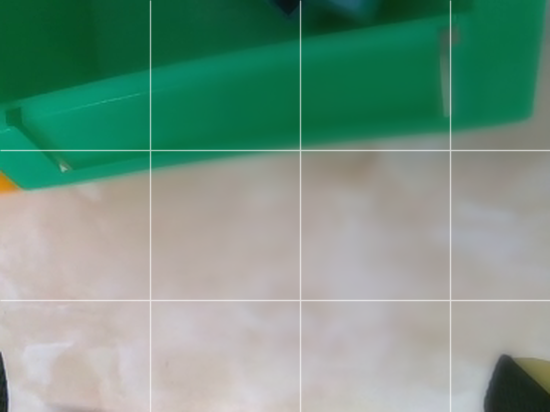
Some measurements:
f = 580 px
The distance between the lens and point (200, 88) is 11.5 centimetres.
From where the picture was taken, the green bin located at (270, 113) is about 11.8 centimetres away.
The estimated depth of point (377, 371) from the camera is 16.0 centimetres.
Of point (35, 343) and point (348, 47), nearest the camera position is point (348, 47).
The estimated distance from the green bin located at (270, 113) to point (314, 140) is 1.1 centimetres.
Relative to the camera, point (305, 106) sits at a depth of 11.5 centimetres.
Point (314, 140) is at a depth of 12.1 centimetres.
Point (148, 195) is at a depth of 17.2 centimetres.
